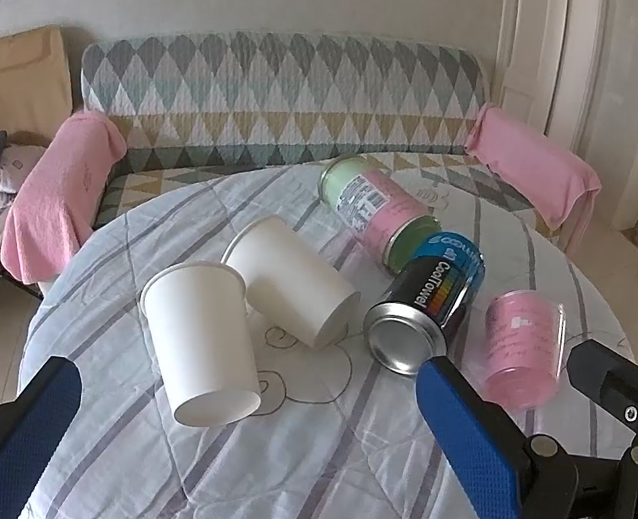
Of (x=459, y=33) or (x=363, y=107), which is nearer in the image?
(x=363, y=107)

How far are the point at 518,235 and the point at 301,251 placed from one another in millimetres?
303

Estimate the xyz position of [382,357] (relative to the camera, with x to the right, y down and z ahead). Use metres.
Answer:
(0.047, 0.070, 0.282)

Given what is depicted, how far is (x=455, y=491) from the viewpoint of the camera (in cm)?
20.8

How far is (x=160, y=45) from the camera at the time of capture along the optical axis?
1156 millimetres

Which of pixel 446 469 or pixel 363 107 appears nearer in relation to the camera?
pixel 446 469

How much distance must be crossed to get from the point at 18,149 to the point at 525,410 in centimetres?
146.0

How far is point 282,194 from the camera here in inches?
18.28

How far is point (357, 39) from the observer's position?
54.19 inches

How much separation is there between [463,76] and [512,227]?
1.292 meters

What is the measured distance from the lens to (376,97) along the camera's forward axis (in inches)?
55.11

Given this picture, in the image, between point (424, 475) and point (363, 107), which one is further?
point (363, 107)

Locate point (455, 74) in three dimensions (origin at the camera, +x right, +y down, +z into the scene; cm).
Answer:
(58.4, -73.3, 147.4)

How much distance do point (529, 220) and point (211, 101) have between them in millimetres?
1120

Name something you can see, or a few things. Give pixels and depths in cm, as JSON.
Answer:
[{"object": "diamond-patterned sofa", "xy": [288, 99], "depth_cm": 130.5}, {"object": "pink-and-green canister", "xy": [377, 211], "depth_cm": 35.5}, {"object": "white paper cup", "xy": [203, 343], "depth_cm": 21.8}, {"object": "black-and-blue can", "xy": [426, 303], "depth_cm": 25.7}, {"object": "pink translucent cup", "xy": [522, 346], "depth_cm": 24.5}]

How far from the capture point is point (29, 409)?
69mm

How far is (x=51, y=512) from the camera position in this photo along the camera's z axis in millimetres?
161

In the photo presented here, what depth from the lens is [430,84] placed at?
1.449 metres
